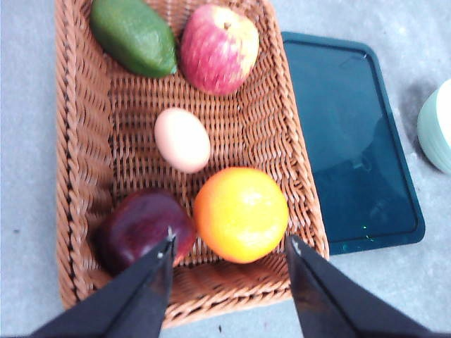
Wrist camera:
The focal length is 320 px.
Scrolling through this picture from its lower end, which of the egg at x=182, y=140 or the orange at x=240, y=204 do you come across first? Answer: the orange
Suppose the picture is reflected across a vertical line. Would the green avocado-like fruit at x=134, y=34 then sit to the right or left of the red apple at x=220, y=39? Answer: right
